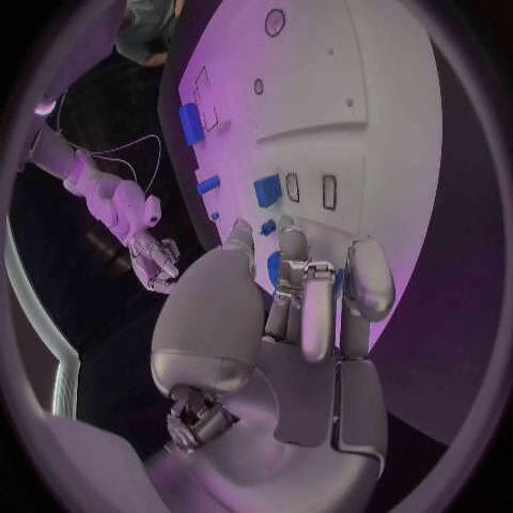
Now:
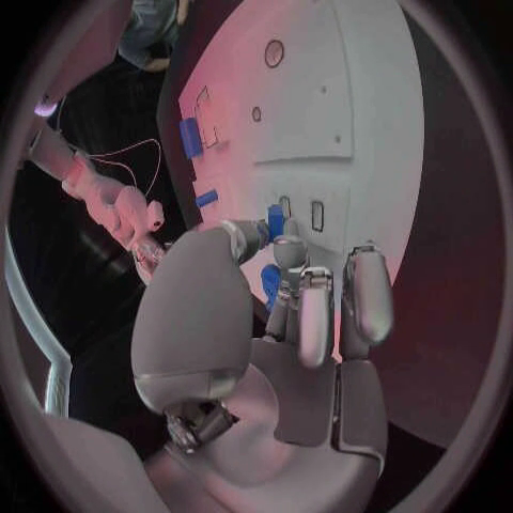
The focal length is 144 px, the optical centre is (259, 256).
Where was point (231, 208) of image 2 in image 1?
[234, 193]
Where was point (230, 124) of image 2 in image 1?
[231, 103]
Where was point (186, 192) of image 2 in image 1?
[188, 182]
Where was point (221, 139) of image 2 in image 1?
[222, 120]
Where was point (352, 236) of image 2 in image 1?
[368, 213]
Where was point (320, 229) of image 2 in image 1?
[332, 207]
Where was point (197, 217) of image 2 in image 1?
[199, 205]
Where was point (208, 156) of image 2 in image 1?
[209, 140]
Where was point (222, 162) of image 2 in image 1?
[224, 145]
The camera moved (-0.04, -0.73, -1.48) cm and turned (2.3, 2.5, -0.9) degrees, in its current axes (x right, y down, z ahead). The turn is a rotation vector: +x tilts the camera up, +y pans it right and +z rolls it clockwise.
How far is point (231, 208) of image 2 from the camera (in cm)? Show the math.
In image 1: (234, 193)
Lens distortion: too large to triangulate
Depth ≈ 22.9 cm
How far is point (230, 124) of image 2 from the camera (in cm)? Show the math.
In image 1: (231, 103)
Lens distortion: too large to triangulate
Depth ≈ 15.5 cm
